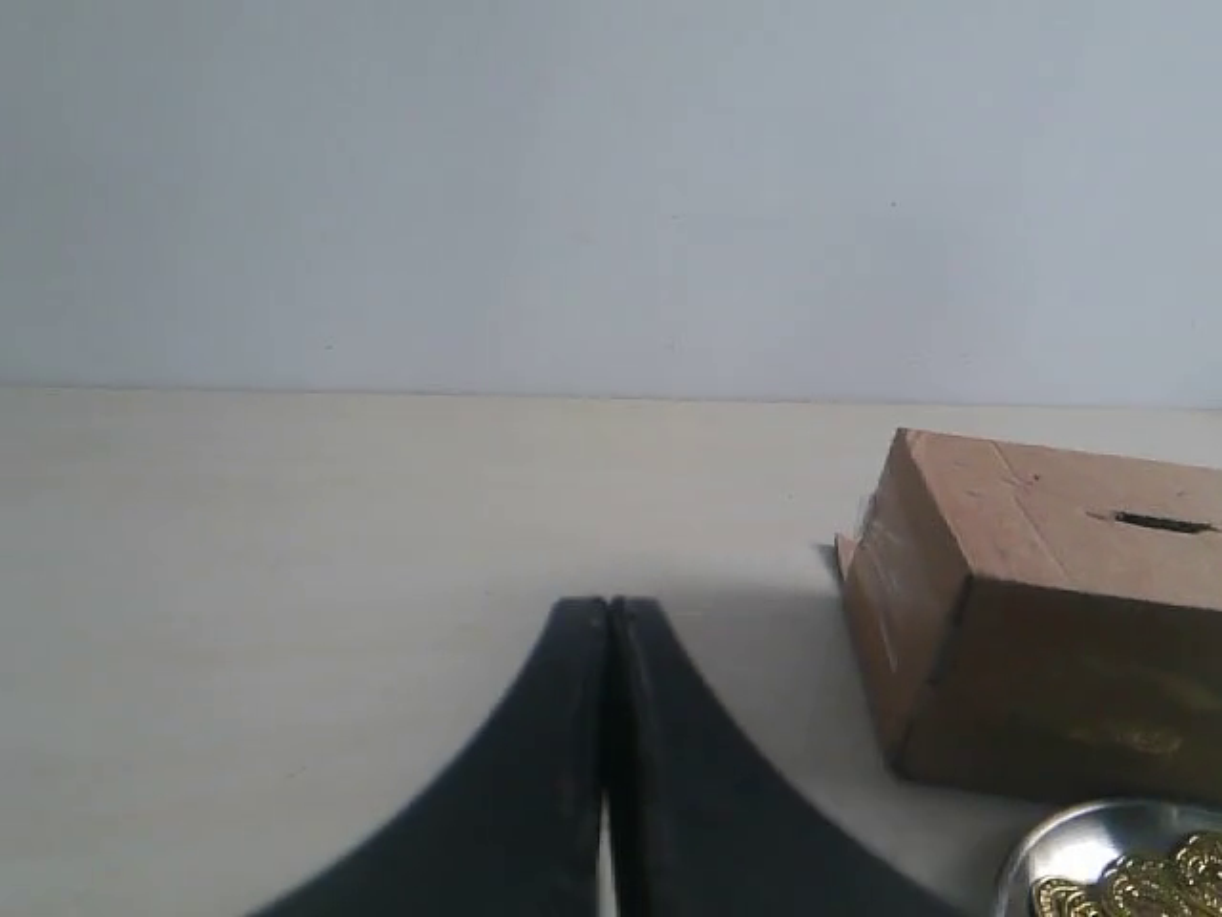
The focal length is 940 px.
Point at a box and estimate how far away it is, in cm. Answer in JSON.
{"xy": [1041, 612], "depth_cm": 35.5}
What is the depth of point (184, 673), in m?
0.407
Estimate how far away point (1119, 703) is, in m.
0.372
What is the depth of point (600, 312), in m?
0.691
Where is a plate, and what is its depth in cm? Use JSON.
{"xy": [1049, 866], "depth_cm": 35.3}
